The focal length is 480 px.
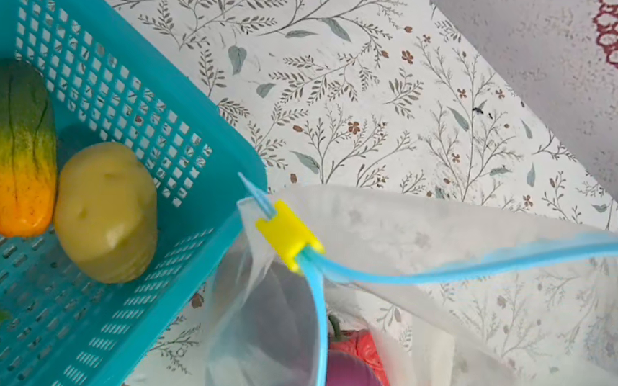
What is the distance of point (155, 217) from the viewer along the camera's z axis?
0.355 m

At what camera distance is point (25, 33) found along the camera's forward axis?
0.349 m

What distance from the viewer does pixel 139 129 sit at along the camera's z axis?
353 millimetres

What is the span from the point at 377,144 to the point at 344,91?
6.3cm

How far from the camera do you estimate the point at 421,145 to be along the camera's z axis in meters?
0.527

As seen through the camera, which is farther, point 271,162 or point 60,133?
point 271,162

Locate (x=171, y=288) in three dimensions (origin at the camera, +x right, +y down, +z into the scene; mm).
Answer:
(-78, 50, 276)

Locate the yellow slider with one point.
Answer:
(287, 237)

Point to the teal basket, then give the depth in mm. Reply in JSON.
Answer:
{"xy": [137, 47], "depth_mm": 317}

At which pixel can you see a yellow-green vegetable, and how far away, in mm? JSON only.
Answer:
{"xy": [14, 147], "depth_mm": 323}

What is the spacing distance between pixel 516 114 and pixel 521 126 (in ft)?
0.052

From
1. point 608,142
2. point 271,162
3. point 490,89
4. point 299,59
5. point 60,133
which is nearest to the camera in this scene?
point 60,133

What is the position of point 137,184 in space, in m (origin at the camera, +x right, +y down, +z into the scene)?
(-0.121, -0.006, 0.341)

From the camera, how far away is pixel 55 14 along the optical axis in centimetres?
32.5

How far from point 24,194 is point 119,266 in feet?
0.244

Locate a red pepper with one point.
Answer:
[364,345]

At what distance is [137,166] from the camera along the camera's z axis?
13.74 inches

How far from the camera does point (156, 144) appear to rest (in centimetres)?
35.4

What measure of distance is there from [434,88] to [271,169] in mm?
237

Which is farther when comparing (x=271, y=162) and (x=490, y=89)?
(x=490, y=89)

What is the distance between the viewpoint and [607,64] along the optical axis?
23.25 inches

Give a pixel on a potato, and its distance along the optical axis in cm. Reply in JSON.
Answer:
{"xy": [106, 209], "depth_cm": 32.4}
